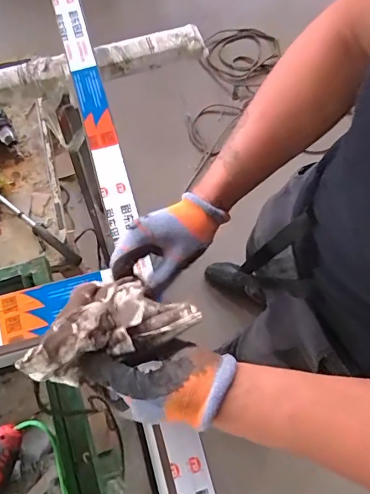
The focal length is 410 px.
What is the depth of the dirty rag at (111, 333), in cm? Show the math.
Edge pixels: (31, 380), (189, 303)
Actual size ≈ 16.6 cm
Size in pixels = √((189 − 31)² + (380 − 303)²) = 176 px
Depth = focal length × actual size ÷ size in pixels = 410 × 16.6 ÷ 176 = 38.7 cm
